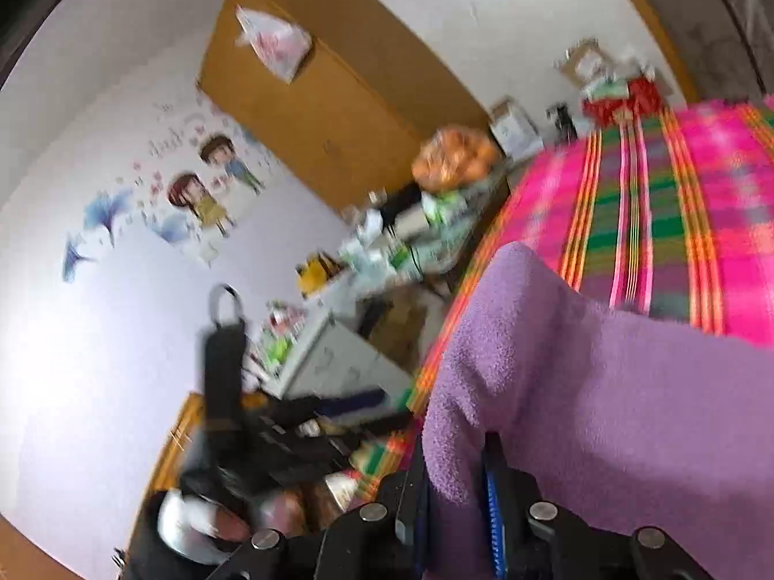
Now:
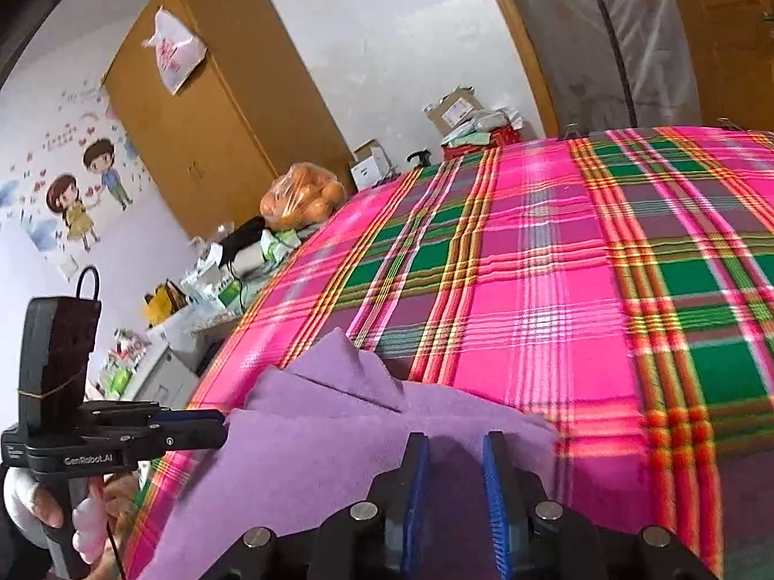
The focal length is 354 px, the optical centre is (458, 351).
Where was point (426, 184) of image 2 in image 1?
[617, 150]
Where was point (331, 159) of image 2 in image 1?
[470, 121]
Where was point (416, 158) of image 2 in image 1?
[555, 112]
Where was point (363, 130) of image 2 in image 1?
[495, 90]
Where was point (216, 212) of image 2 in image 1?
[360, 183]
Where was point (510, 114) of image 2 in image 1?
[642, 65]
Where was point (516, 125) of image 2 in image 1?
[650, 76]
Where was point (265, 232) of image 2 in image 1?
[426, 197]
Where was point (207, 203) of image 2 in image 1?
[349, 175]
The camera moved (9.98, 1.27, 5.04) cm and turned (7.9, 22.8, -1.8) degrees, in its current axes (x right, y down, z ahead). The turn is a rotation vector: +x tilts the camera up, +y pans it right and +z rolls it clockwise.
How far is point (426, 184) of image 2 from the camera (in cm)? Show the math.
Match in image 1: (617, 150)
Lens distortion: too large to triangulate
Depth: about 47.4 cm
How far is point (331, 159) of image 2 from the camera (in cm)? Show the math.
Match in image 1: (470, 121)
Lens distortion: too large to triangulate
Depth: about 139.4 cm
